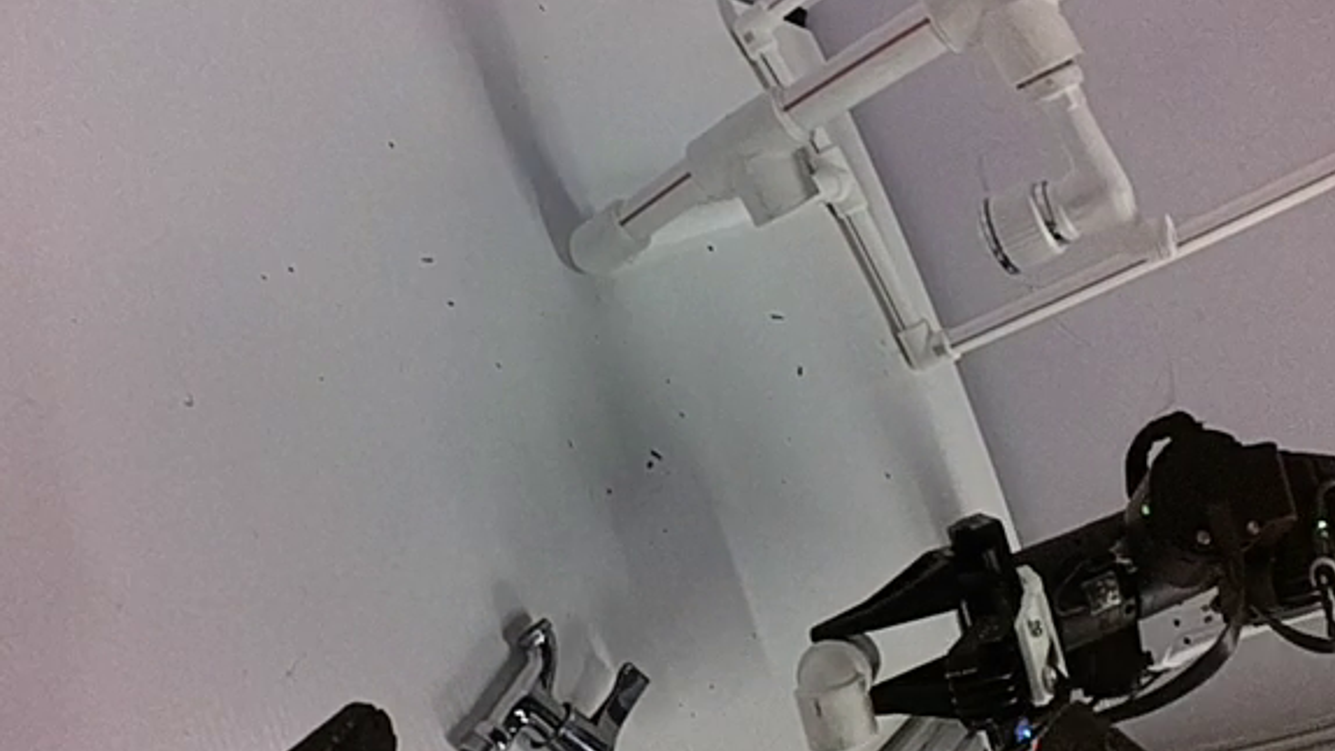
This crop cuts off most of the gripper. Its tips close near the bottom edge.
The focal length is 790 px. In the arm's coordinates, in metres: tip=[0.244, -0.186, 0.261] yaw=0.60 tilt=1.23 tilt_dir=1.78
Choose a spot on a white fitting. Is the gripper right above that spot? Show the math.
White fitting: at (833, 675)
Going straight down, the gripper lands at: (238, 746)
Gap right in the picture ≈ 0.223 m
Gap up in the picture ≈ 0.062 m
Picture right, in the arm's axes = (cos(yaw), sin(yaw)) = (cos(0.60), sin(0.60)) = (0.825, 0.565)
Picture up, in the arm's axes = (-sin(yaw), cos(yaw)) = (-0.565, 0.825)
Move = gap right × picture right + gap up × picture up = 0.223 × (0.825, 0.565) + 0.062 × (-0.565, 0.825) = (0.149, 0.177) m
New position = tip + move = (0.244, -0.186) + (0.149, 0.177) = (0.393, -0.009) m
Length of the move = √(0.149² + 0.177²) = 0.231 m
Lined up (within 0.02 m)? 0.231 ≥ 0.02, so no
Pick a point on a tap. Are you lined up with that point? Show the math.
Tap: at (529, 712)
Going straight down, the gripper lands at: (238, 746)
Gap right in the picture ≈ 0.123 m
Gap up in the picture ≈ 0.040 m
Picture right, in the arm's axes = (cos(yaw), sin(yaw)) = (cos(0.60), sin(0.60)) = (0.825, 0.565)
Picture up, in the arm's axes = (-sin(yaw), cos(yaw)) = (-0.565, 0.825)
Move = gap right × picture right + gap up × picture up = 0.123 × (0.825, 0.565) + 0.040 × (-0.565, 0.825) = (0.079, 0.102) m
New position = tip + move = (0.244, -0.186) + (0.079, 0.102) = (0.323, -0.084) m
Length of the move = √(0.079² + 0.102²) = 0.129 m
Lined up (within 0.02 m)? 0.129 ≥ 0.02, so no
